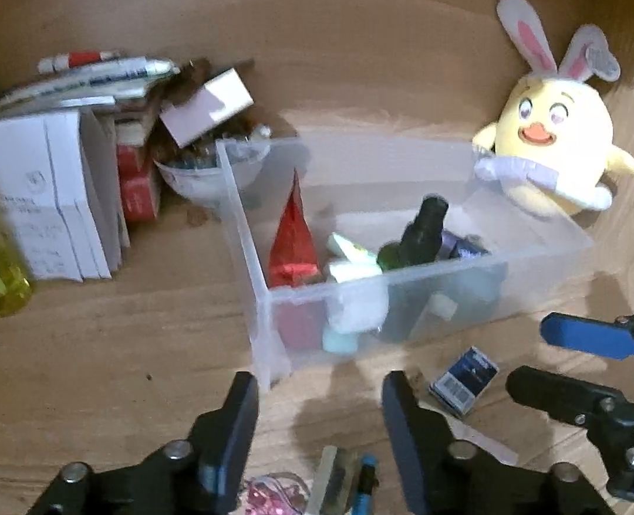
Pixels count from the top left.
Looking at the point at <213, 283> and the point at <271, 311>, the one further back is the point at <213, 283>.
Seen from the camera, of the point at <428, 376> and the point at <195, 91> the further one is the point at <195, 91>.
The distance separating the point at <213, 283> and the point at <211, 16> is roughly 25 centimetres.
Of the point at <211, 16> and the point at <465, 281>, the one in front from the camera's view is the point at <465, 281>.
